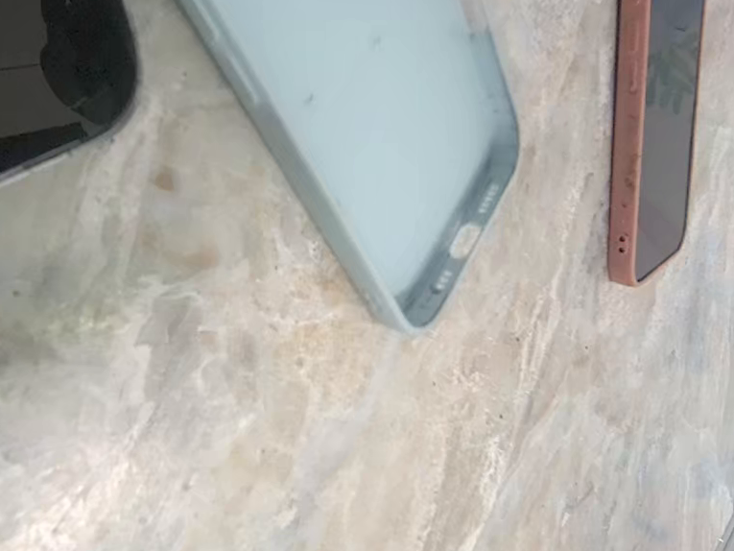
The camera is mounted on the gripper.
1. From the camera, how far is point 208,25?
0.117 metres
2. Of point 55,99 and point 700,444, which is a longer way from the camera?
Point 700,444
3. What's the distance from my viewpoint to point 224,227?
0.129 metres
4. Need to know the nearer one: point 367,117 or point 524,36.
Point 367,117
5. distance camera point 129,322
0.114 metres
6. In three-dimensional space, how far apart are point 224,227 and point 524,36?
0.133 metres
